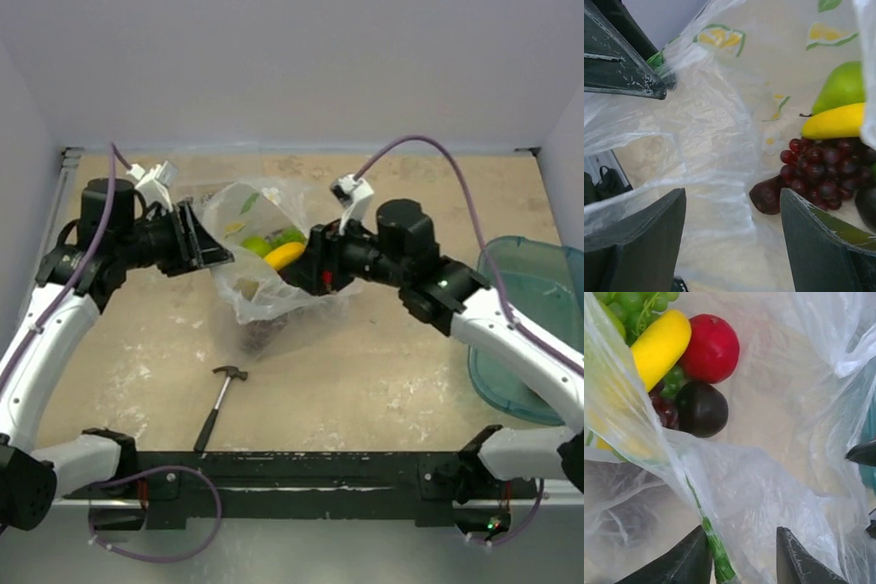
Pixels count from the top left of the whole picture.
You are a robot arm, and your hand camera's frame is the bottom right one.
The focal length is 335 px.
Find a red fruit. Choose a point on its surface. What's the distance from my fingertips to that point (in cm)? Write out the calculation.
Where the fingertips would meet: at (743, 532), depth ≈ 14.8 cm
Red fruit: at (711, 349), depth ≈ 35.3 cm
Ahead = object depth - fingertip depth = 35.3 - 14.8 = 20.5 cm
Right of the fingertips ≈ -4.6 cm
Down from the fingertips ≈ -16.0 cm
Distance = √(ahead² + right² + down²) = √(20.5² + (-4.6)² + (-16.0)²) = 26.4 cm
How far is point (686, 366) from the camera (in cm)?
36.5
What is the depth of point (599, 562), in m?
0.34
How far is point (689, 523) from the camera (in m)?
0.41
